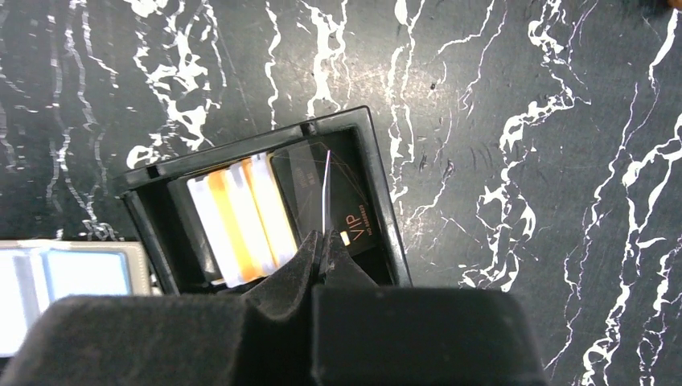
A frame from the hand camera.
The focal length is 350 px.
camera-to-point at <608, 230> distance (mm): 289
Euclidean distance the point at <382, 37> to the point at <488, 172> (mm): 132
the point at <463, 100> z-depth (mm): 263
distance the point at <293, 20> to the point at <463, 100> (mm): 138
